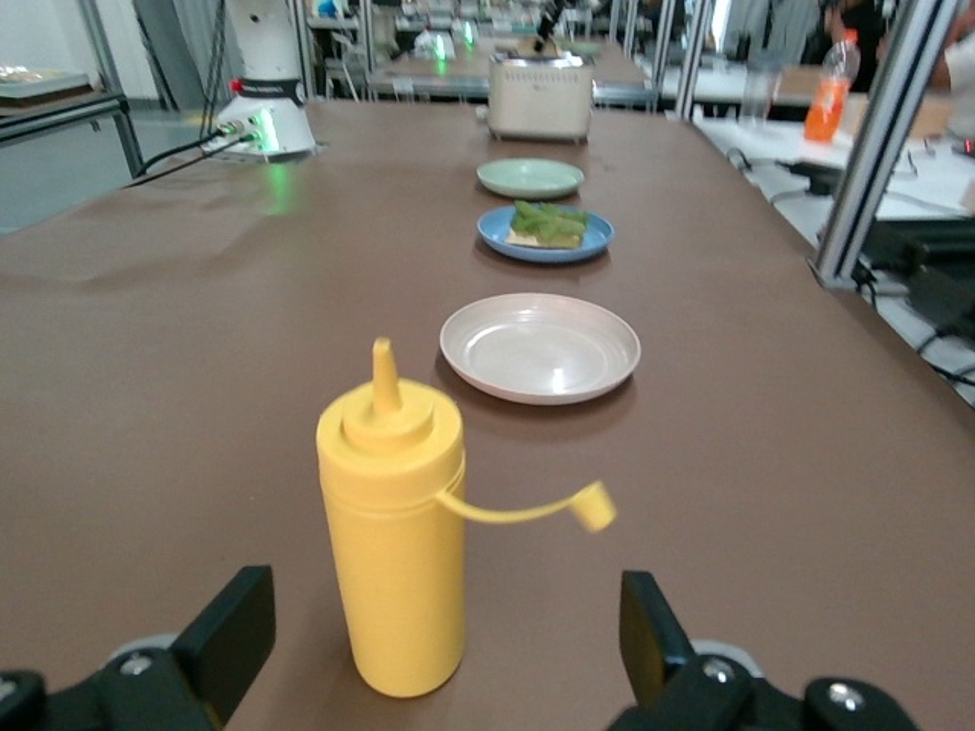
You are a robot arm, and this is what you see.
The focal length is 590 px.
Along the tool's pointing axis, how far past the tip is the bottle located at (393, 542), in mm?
Something like 70 mm.
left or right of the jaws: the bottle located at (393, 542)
Left, no doubt.
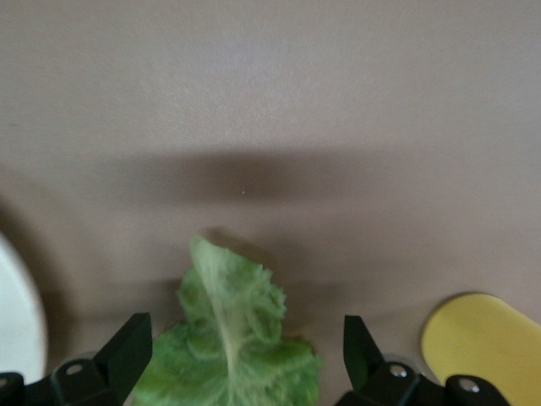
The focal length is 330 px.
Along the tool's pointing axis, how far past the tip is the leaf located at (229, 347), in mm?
Something like 17 mm.
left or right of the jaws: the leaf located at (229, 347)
Left, no doubt.
